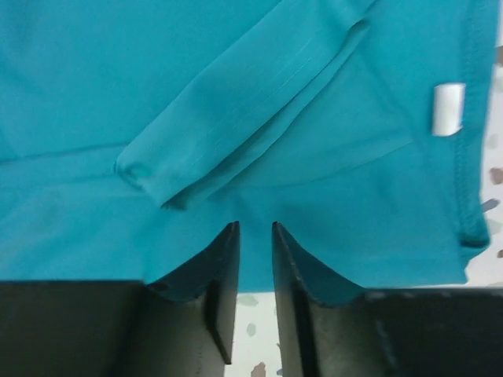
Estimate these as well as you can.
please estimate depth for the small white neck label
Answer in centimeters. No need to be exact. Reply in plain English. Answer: The depth is 16 centimeters.
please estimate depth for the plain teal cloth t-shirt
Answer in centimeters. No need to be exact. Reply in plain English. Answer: The depth is 17 centimeters.
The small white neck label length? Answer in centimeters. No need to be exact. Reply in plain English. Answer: around 3 centimeters
